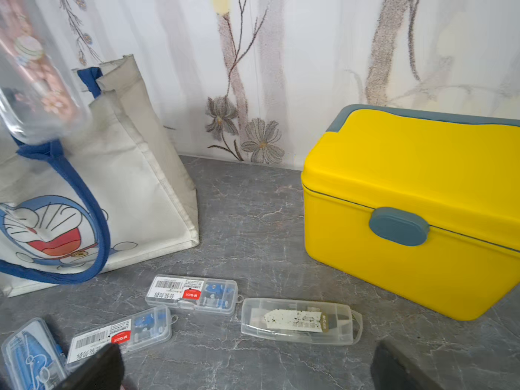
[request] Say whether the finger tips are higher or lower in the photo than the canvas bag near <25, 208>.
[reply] Lower
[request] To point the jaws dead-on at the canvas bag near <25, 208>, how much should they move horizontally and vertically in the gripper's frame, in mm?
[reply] Left: 227 millimeters, down: 21 millimeters
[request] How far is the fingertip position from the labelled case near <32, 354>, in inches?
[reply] Approximately 14.5 inches
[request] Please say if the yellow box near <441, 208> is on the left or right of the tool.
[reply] Right
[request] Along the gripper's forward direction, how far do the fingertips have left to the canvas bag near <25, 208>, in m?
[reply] Approximately 0.171 meters
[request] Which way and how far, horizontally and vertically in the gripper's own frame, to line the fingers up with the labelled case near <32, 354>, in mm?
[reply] Left: 270 millimeters, down: 202 millimeters
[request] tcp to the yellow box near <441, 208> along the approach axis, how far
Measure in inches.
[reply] Approximately 4.9 inches
